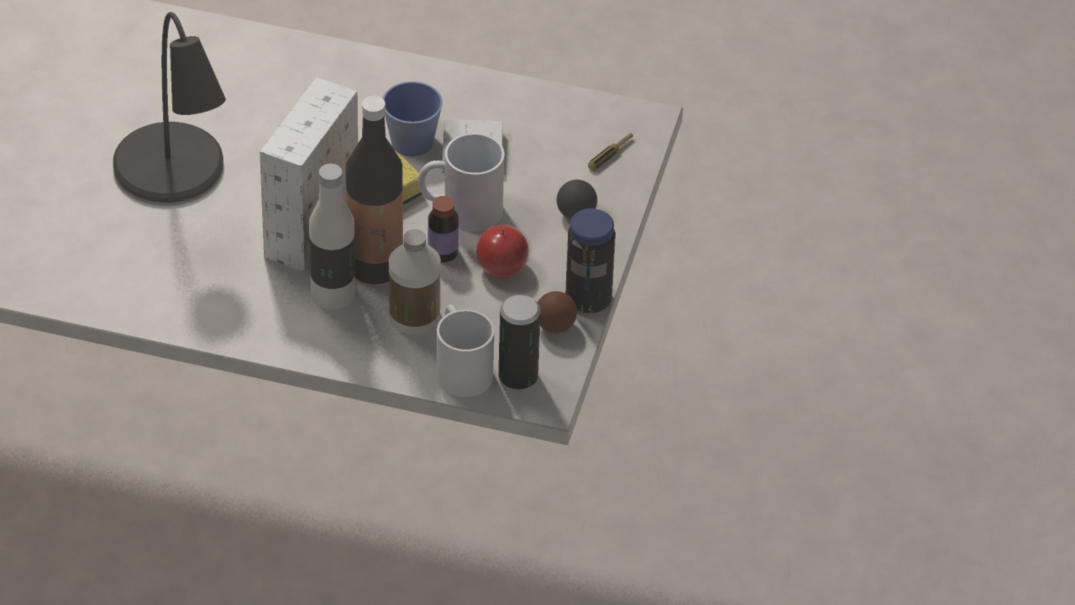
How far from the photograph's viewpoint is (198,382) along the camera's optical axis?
613.1 centimetres

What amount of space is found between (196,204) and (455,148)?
36.9cm

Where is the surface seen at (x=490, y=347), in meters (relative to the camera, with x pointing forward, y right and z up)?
(5.062, -0.062, -0.059)

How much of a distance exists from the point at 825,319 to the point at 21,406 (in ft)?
4.260

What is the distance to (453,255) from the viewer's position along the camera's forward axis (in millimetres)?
5271

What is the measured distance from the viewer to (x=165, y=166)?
5.364 m

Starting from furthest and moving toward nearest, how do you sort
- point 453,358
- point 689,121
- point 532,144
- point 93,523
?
1. point 689,121
2. point 93,523
3. point 532,144
4. point 453,358

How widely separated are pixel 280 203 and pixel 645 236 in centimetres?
131.0

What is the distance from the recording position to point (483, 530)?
19.469 feet

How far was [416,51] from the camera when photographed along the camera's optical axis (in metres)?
6.675

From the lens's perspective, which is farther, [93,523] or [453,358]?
[93,523]

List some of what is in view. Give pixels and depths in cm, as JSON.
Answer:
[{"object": "mug", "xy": [471, 180], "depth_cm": 524.4}]

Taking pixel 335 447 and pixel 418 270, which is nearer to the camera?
pixel 418 270

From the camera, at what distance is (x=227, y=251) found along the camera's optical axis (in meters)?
5.278

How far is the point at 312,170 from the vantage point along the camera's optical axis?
5152 mm

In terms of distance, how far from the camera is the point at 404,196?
5.336 metres

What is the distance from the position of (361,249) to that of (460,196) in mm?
168

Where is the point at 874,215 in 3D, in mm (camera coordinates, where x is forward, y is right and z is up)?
(6426, 561, 145)
